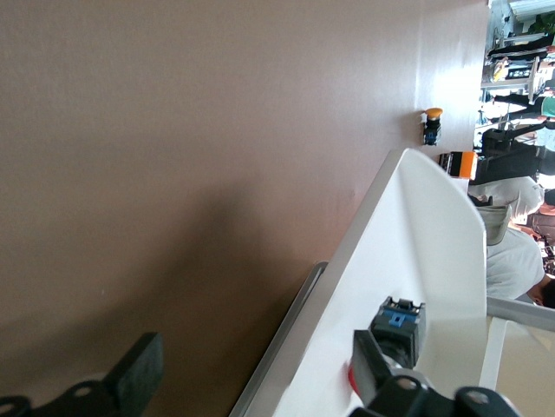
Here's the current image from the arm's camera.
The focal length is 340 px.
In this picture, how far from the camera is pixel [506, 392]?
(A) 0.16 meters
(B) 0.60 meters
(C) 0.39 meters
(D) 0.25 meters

C

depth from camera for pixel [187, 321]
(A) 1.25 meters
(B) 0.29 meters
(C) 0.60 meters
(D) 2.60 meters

B

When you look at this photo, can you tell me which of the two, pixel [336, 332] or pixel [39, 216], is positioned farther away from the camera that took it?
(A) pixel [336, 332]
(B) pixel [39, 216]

A

